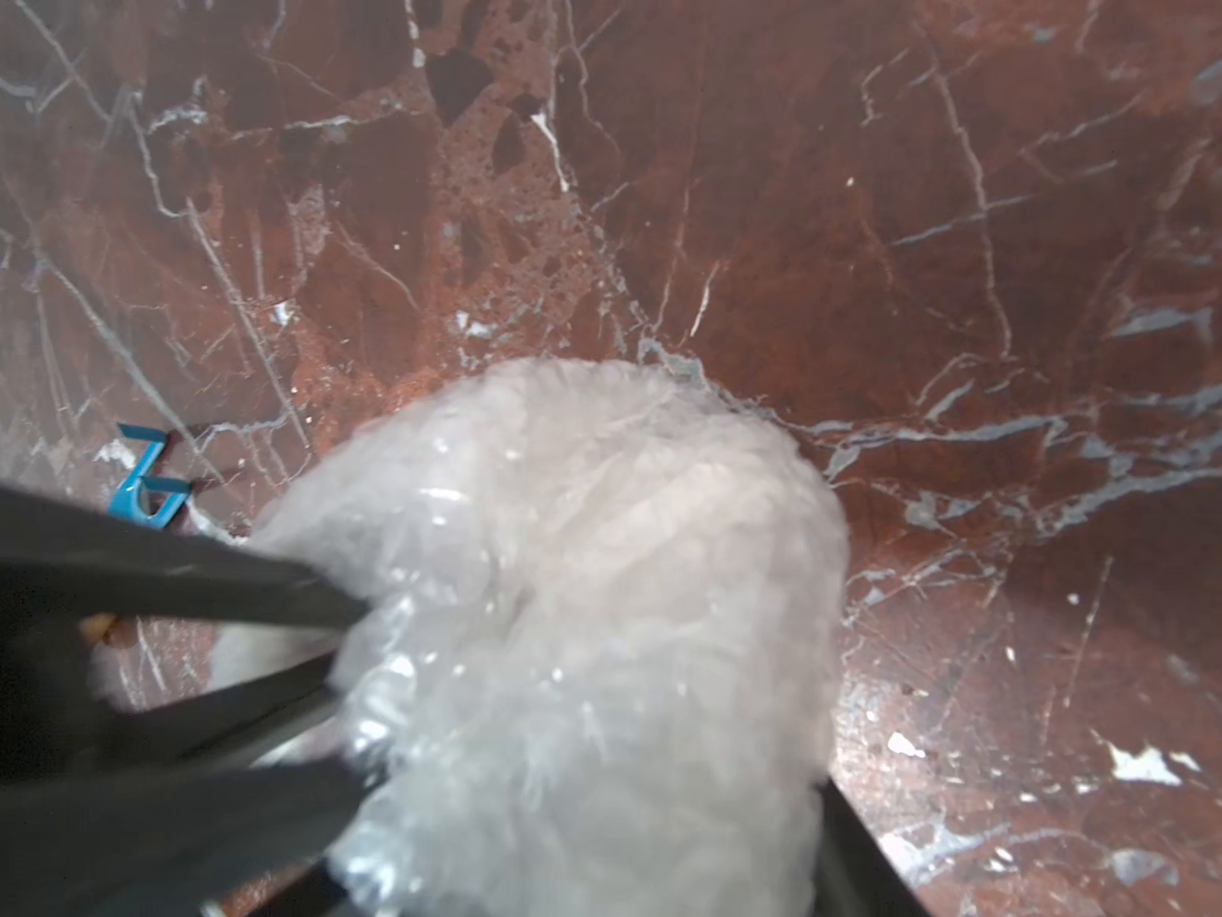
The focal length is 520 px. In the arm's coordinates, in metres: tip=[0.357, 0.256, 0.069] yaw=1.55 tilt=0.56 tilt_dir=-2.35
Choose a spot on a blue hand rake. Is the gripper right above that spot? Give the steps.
Blue hand rake: at (147, 487)
Where the gripper would land: (752, 624)
Error right in the picture ≈ -0.344 m
Error up in the picture ≈ 0.017 m
Picture right, in the arm's axes = (cos(yaw), sin(yaw)) = (cos(1.55), sin(1.55)) = (0.021, 1.000)
Picture up, in the arm's axes = (-sin(yaw), cos(yaw)) = (-1.000, 0.021)
Move = error right × picture right + error up × picture up = -0.344 × (0.021, 1.000) + 0.017 × (-1.000, 0.021) = (-0.024, -0.344) m
Goal = tip + move = (0.357, 0.256) + (-0.024, -0.344) = (0.333, -0.088) m
Length of the move = √((-0.024)² + (-0.344)²) = 0.345 m
Lined up (within 0.02 m)? 0.345 ≥ 0.02, so no
